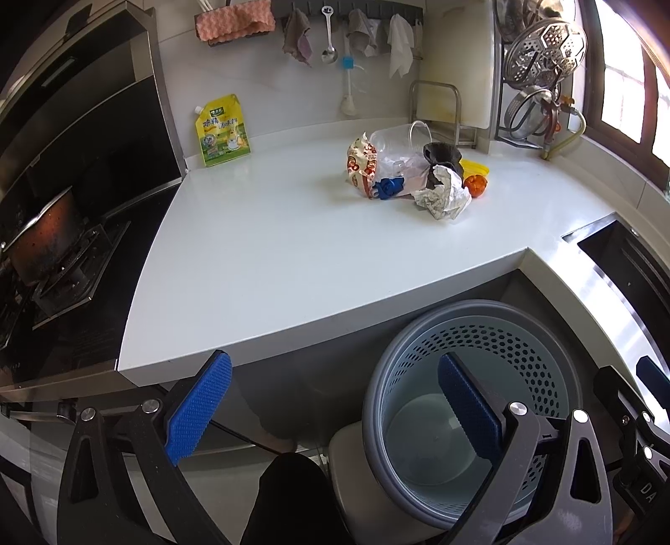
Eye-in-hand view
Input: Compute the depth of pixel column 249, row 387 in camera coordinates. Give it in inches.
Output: ~11.1 in
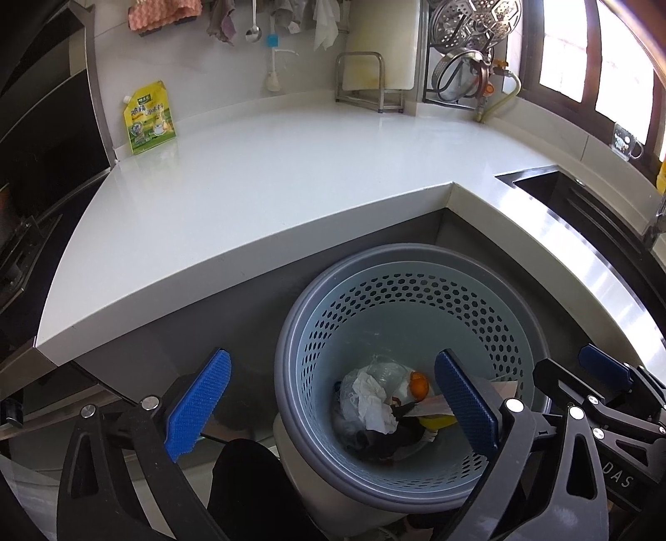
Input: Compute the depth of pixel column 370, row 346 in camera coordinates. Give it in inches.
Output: ~15.4 in
